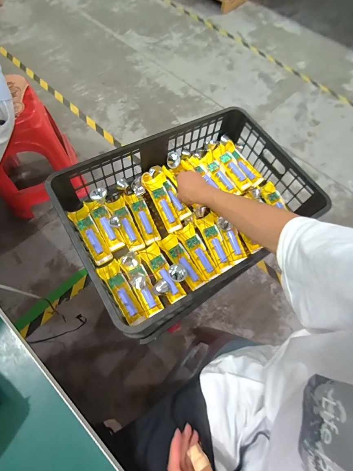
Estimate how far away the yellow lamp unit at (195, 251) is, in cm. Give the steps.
Opposite edges: (182, 227), (212, 279)
True size: about 15.3 cm
Apparent size = sqrt((212 - 182)^2 + (279 - 227)^2) = 60 px
Focal length: about 240 px
Distance = focal length * true size / apparent size = 240 * 15.3 / 60 = 61.2 cm
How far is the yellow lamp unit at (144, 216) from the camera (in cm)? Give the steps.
Opposite edges: (131, 193), (154, 242)
True size: about 14.4 cm
Apparent size = sqrt((154 - 131)^2 + (242 - 193)^2) = 54 px
Distance = focal length * true size / apparent size = 240 * 14.4 / 54 = 64.0 cm
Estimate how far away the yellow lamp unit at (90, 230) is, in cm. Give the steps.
Opposite edges: (77, 210), (107, 262)
True size: about 15.1 cm
Apparent size = sqrt((107 - 77)^2 + (262 - 210)^2) = 60 px
Distance = focal length * true size / apparent size = 240 * 15.1 / 60 = 60.4 cm
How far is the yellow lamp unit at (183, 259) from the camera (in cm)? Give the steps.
Opposite edges: (166, 236), (199, 287)
True size: about 15.2 cm
Apparent size = sqrt((199 - 166)^2 + (287 - 236)^2) = 61 px
Distance = focal length * true size / apparent size = 240 * 15.2 / 61 = 59.8 cm
